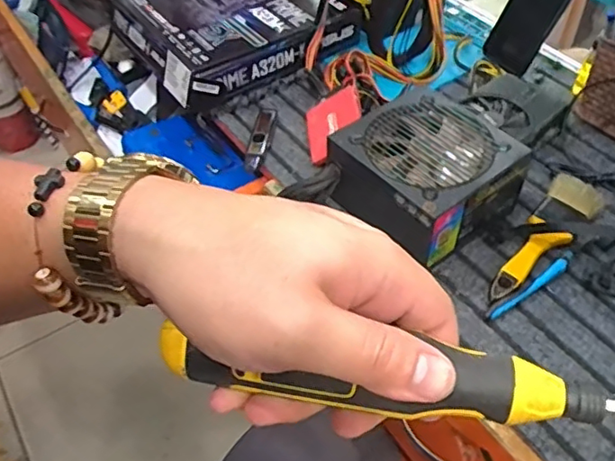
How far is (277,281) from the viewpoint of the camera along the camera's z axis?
0.201 m

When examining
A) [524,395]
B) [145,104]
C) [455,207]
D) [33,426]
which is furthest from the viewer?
[33,426]

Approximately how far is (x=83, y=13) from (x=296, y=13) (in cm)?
48.9

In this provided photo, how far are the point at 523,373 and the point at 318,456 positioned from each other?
0.464 meters

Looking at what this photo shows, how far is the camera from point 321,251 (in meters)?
0.209

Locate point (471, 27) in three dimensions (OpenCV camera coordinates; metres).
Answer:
(0.250, -0.309, 0.895)

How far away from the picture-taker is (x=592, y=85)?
0.714 m

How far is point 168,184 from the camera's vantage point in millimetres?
231

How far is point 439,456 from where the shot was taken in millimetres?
576

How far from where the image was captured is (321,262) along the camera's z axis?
208 millimetres

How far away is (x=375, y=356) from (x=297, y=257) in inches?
1.76

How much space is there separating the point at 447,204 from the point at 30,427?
3.914 feet

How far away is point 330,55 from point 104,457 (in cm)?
97.9

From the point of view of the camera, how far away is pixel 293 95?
0.803m

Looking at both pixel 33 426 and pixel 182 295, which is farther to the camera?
pixel 33 426

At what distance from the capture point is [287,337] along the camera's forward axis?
0.197 m

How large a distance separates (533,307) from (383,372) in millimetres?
402

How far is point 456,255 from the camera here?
0.613m

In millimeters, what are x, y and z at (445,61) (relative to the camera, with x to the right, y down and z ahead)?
(187, -229, 799)

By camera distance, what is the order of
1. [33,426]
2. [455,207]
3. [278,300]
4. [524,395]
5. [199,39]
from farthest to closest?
1. [33,426]
2. [199,39]
3. [455,207]
4. [524,395]
5. [278,300]

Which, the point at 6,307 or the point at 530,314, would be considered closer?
the point at 6,307

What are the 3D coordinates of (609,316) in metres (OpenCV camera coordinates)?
(0.286, 0.082, 0.558)

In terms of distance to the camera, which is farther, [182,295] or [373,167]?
[373,167]
